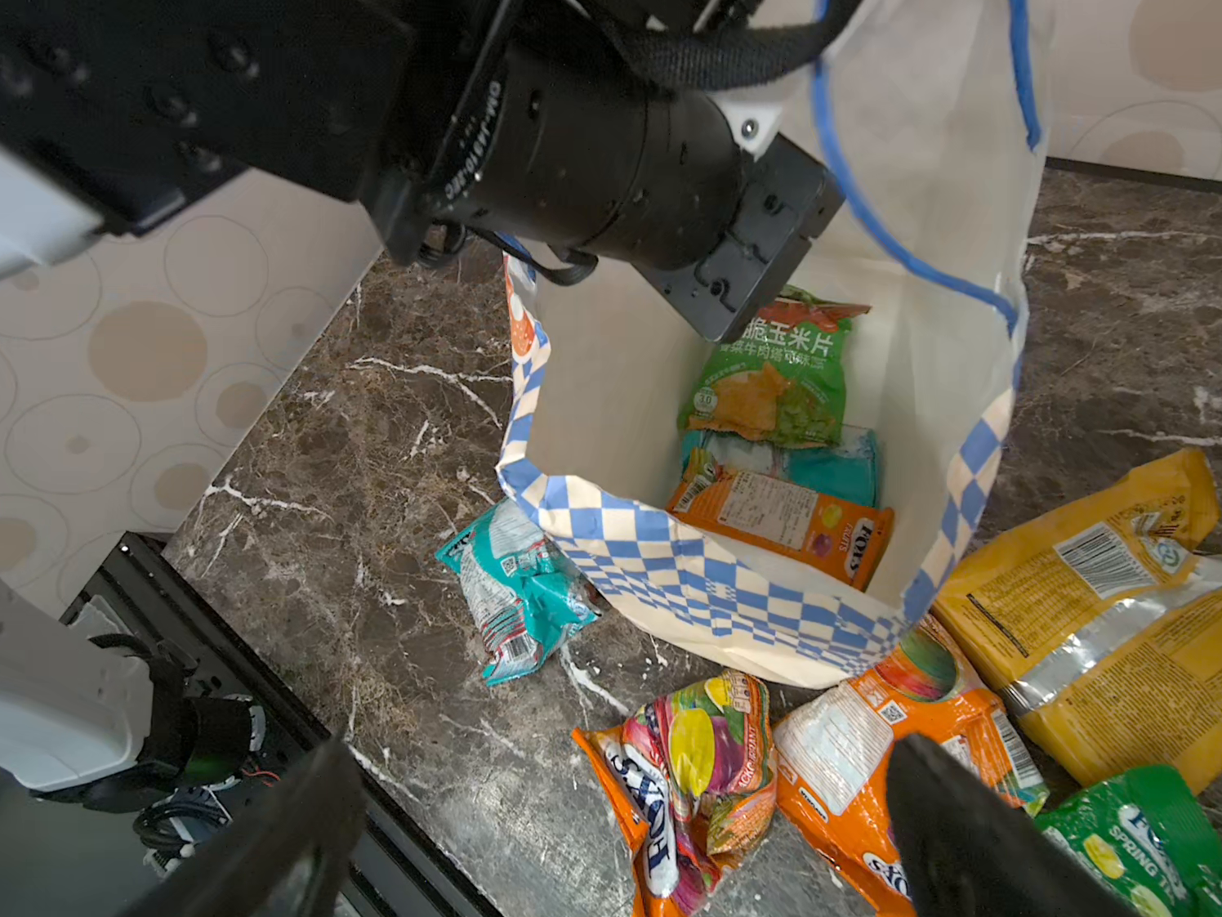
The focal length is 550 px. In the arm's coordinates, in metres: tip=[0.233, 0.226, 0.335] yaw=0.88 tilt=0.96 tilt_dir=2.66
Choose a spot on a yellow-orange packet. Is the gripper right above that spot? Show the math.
Yellow-orange packet: at (1146, 652)
Where the gripper would land: (754, 760)
Error right in the picture ≈ 0.222 m
Error up in the picture ≈ 0.053 m
Picture right, in the arm's axes = (cos(yaw), sin(yaw)) = (cos(0.88), sin(0.88)) = (0.637, 0.771)
Picture up, in the arm's axes = (-sin(yaw), cos(yaw)) = (-0.771, 0.637)
Move = error right · picture right + error up · picture up = 0.222 · (0.637, 0.771) + 0.053 · (-0.771, 0.637) = (0.101, 0.205) m
New position = tip + move = (0.233, 0.226) + (0.101, 0.205) = (0.334, 0.431) m
Length of the move = √(0.101² + 0.205²) = 0.229 m
Lined up (within 0.02 m)? 0.229 ≥ 0.02, so no
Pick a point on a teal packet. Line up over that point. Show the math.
Teal packet: at (836, 471)
Where the gripper would land: (754, 760)
Error right in the picture ≈ 0.075 m
Error up in the picture ≈ 0.182 m
Picture right, in the arm's axes = (cos(yaw), sin(yaw)) = (cos(0.88), sin(0.88)) = (0.637, 0.771)
Picture up, in the arm's axes = (-sin(yaw), cos(yaw)) = (-0.771, 0.637)
Move = error right · picture right + error up · picture up = 0.075 · (0.637, 0.771) + 0.182 · (-0.771, 0.637) = (-0.093, 0.174) m
New position = tip + move = (0.233, 0.226) + (-0.093, 0.174) = (0.140, 0.400) m
Length of the move = √((-0.093)² + 0.174²) = 0.197 m
Lined up before the move (within 0.02 m)? 0.197 ≥ 0.02, so no
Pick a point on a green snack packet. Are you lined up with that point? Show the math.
Green snack packet: at (770, 386)
Where the gripper would land: (754, 760)
Error right in the picture ≈ 0.035 m
Error up in the picture ≈ 0.251 m
Picture right, in the arm's axes = (cos(yaw), sin(yaw)) = (cos(0.88), sin(0.88)) = (0.637, 0.771)
Picture up, in the arm's axes = (-sin(yaw), cos(yaw)) = (-0.771, 0.637)
Move = error right · picture right + error up · picture up = 0.035 · (0.637, 0.771) + 0.251 · (-0.771, 0.637) = (-0.171, 0.187) m
New position = tip + move = (0.233, 0.226) + (-0.171, 0.187) = (0.062, 0.413) m
Length of the move = √((-0.171)² + 0.187²) = 0.253 m
Lined up (within 0.02 m)? 0.253 ≥ 0.02, so no
